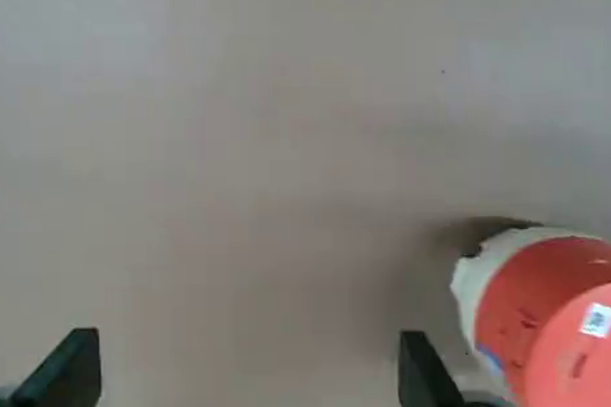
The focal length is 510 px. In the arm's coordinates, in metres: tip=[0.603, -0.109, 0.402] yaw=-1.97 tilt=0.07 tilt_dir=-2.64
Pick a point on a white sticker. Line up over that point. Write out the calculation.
White sticker: at (598, 319)
Where the gripper would land: (256, 155)
Error right in the picture ≈ 0.275 m
Error up in the picture ≈ -0.112 m
Picture right, in the arm's axes = (cos(yaw), sin(yaw)) = (cos(-1.97), sin(-1.97)) = (-0.389, -0.921)
Picture up, in the arm's axes = (-sin(yaw), cos(yaw)) = (0.921, -0.389)
Move = error right × picture right + error up × picture up = 0.275 × (-0.389, -0.921) + (-0.112) × (0.921, -0.389) = (-0.210, -0.210) m
Target = tip + move = (0.603, -0.109) + (-0.210, -0.210) = (0.393, -0.319) m
Length of the move = √((-0.210)² + (-0.210)²) = 0.297 m
Lined up before moving (within 0.02 m)? 0.297 ≥ 0.02, so no
